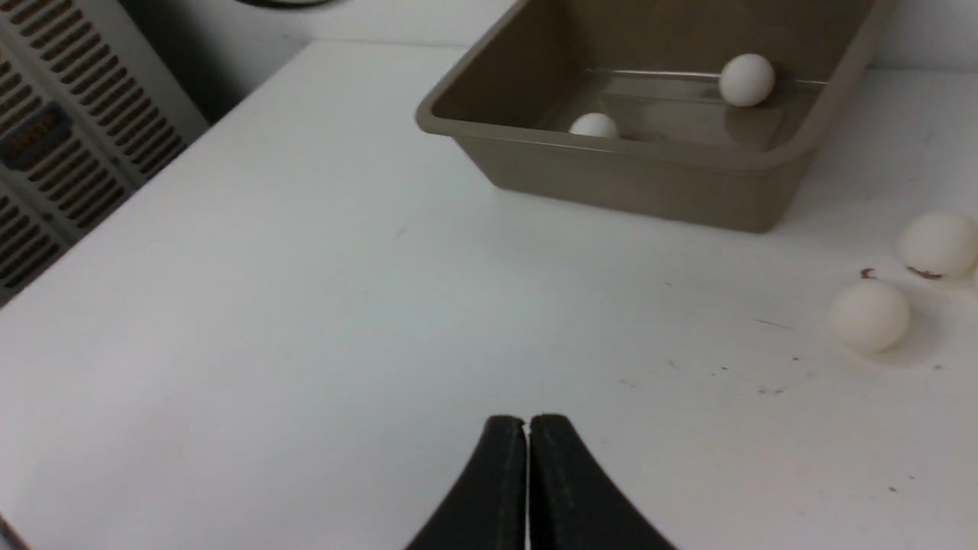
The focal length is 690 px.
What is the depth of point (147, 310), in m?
0.640
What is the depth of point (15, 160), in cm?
91.6
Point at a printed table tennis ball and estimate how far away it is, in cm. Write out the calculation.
Location: (749, 71)
Edge pixels: (720, 80), (775, 80)
Span in the image = 775 − 720 = 55 px
Actual span ≈ 4.0 cm
Distance from the camera = focal length × actual span / span in the image = 690 × 4.0 / 55 = 50.2 cm
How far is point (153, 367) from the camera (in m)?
0.580
